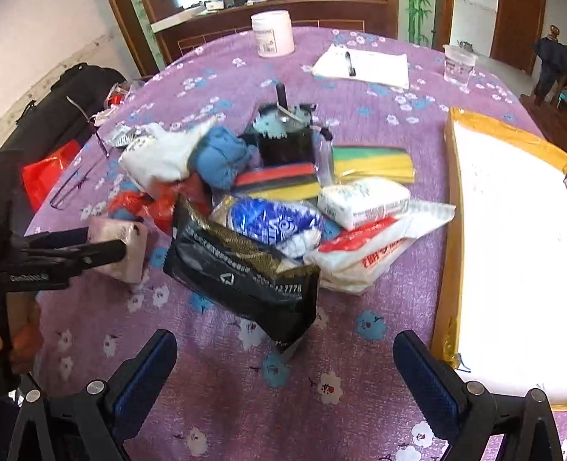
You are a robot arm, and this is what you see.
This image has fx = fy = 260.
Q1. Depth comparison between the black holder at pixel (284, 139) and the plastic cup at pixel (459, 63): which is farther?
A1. The plastic cup

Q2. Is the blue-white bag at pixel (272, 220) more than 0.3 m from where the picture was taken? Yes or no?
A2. No

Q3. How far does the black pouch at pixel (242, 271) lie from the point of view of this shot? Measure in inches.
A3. 5.9 in

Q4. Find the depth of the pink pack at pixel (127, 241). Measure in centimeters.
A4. 19.8 cm

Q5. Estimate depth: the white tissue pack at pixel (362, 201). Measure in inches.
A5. 7.3 in

